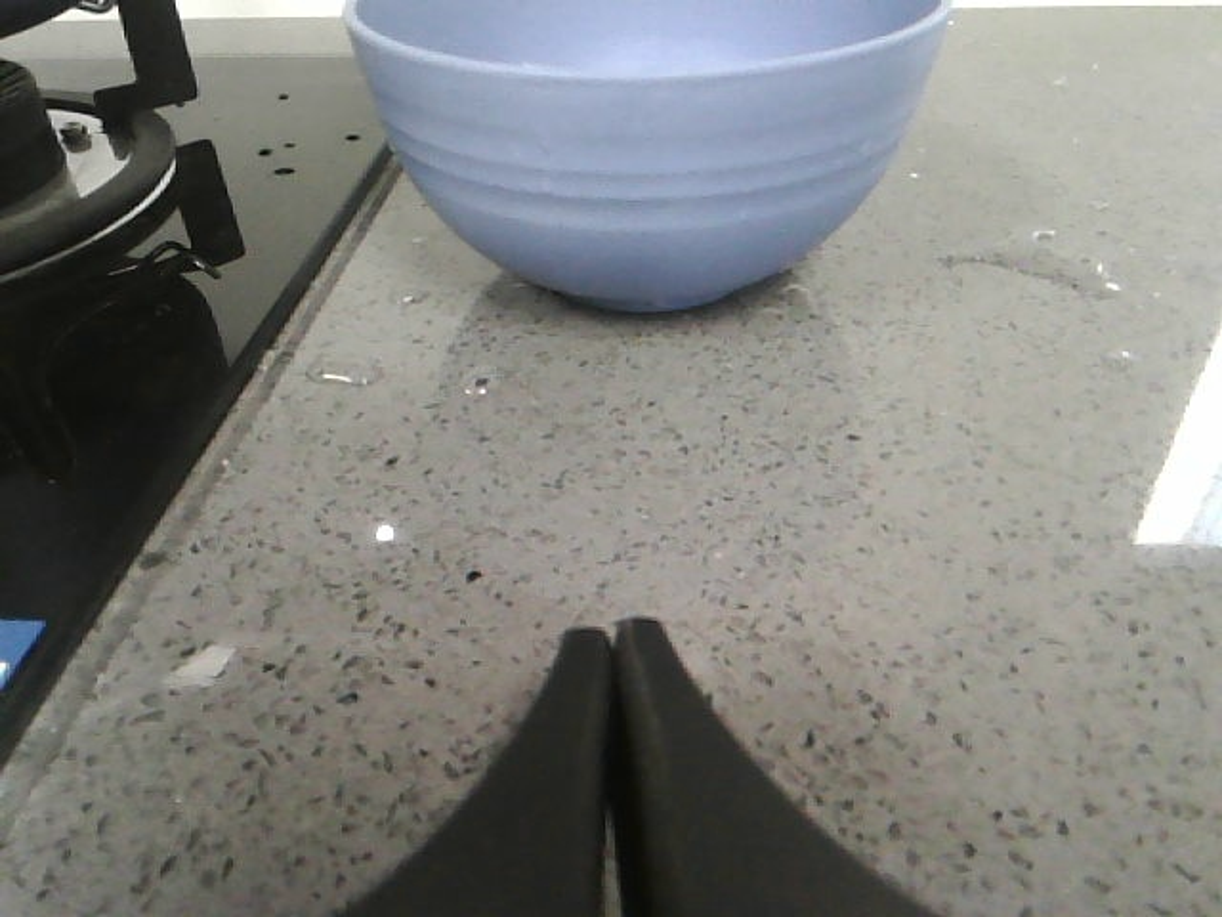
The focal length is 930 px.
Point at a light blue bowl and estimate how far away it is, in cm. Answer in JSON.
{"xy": [638, 146], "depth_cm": 19.0}
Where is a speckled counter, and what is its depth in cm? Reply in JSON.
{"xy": [862, 480], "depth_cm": 19.9}
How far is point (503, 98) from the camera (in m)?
0.189
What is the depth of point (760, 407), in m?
0.221
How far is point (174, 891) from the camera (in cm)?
13.1
